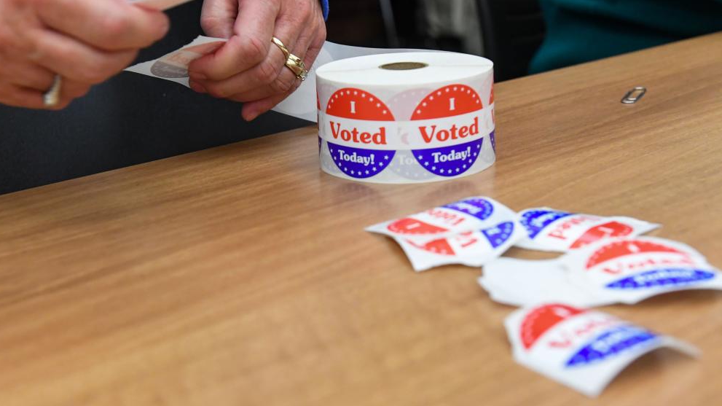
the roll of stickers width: 8.5 cm.
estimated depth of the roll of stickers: 91.3 cm.
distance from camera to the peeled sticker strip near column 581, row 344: 67.4 cm.
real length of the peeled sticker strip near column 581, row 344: 9.1 cm.
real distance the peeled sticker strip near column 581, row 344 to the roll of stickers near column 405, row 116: 27.2 cm.
